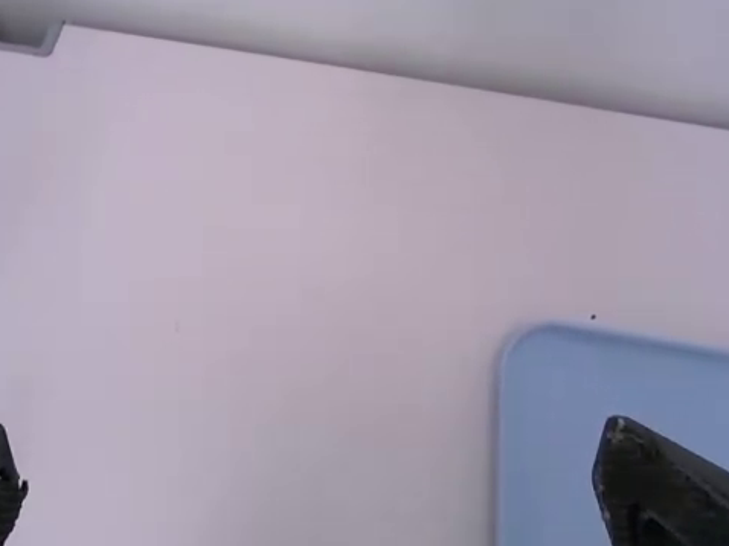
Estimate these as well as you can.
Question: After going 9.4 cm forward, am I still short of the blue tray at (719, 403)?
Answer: Yes

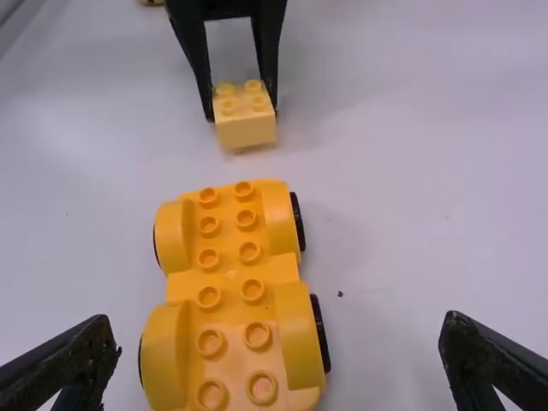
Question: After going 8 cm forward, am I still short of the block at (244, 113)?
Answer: Yes

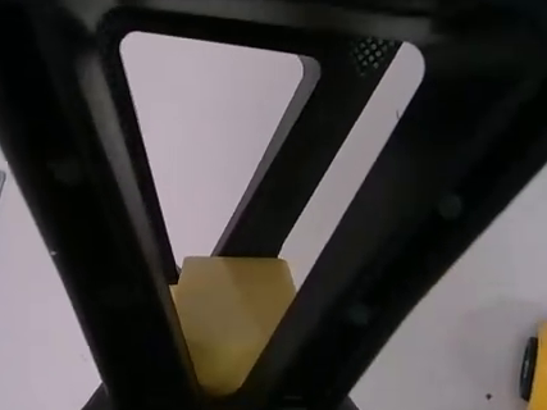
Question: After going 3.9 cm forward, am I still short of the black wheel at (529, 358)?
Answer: Yes

